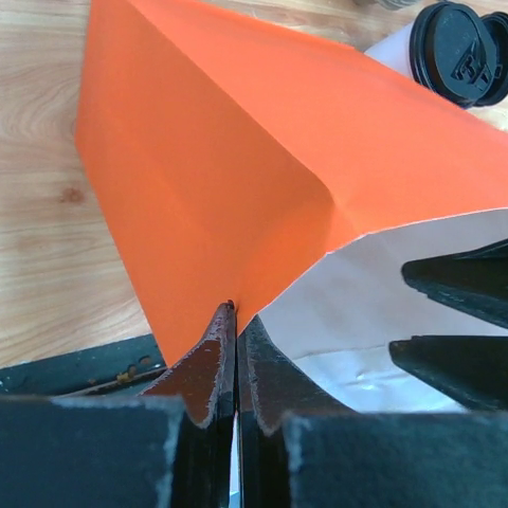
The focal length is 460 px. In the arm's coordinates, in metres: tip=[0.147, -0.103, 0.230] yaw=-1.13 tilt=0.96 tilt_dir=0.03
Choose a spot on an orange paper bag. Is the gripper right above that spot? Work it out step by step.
Orange paper bag: at (268, 150)
Where the gripper would land: (189, 298)
Gap right in the picture ~ 0.003 m
Gap up in the picture ~ 0.051 m
Picture right, in the arm's axes = (cos(yaw), sin(yaw)) = (cos(-1.13), sin(-1.13)) = (0.427, -0.904)
Picture up, in the arm's axes = (-sin(yaw), cos(yaw)) = (0.904, 0.427)
Move = gap right * picture right + gap up * picture up = 0.003 * (0.427, -0.904) + 0.051 * (0.904, 0.427) = (0.047, 0.019) m
New position = tip + move = (0.147, -0.103) + (0.047, 0.019) = (0.194, -0.084) m
Length of the move = sqrt(0.047**2 + 0.019**2) = 0.051 m
Lined up (within 0.02 m)? 0.051 >= 0.02, so no
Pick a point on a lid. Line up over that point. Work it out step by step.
Lid: at (452, 44)
Where the gripper would land: (189, 298)
Gap right in the picture ~ 0.262 m
Gap up in the picture ~ 0.186 m
Picture right, in the arm's axes = (cos(yaw), sin(yaw)) = (cos(-1.13), sin(-1.13)) = (0.427, -0.904)
Picture up, in the arm's axes = (-sin(yaw), cos(yaw)) = (0.904, 0.427)
Move = gap right * picture right + gap up * picture up = 0.262 * (0.427, -0.904) + 0.186 * (0.904, 0.427) = (0.280, -0.157) m
New position = tip + move = (0.147, -0.103) + (0.280, -0.157) = (0.427, -0.260) m
Length of the move = sqrt(0.280**2 + (-0.157)**2) = 0.321 m
Lined up already (within 0.02 m)? 0.321 >= 0.02, so no
